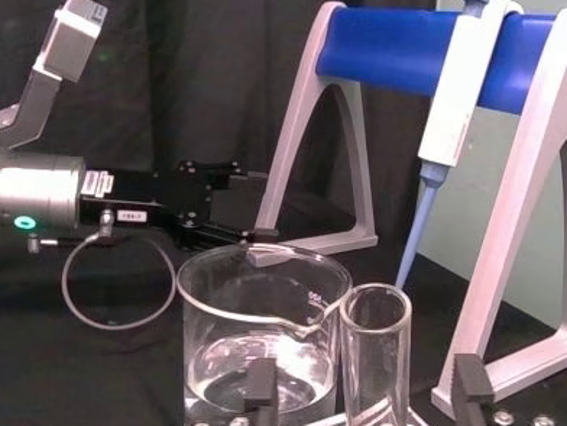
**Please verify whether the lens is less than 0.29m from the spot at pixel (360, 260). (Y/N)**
N.

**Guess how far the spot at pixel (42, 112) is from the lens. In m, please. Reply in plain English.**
Around 0.386m.

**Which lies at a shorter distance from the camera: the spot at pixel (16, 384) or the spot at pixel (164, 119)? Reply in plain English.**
The spot at pixel (16, 384) sits closer.

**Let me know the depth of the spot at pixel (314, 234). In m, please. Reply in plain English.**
The camera is 0.734m from the spot at pixel (314, 234).

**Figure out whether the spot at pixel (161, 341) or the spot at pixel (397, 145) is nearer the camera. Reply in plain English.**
the spot at pixel (161, 341)

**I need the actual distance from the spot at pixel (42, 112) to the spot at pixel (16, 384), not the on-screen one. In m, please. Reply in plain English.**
That's roughly 0.190m.

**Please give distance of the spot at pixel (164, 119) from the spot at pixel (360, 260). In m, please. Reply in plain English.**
Approximately 0.439m.

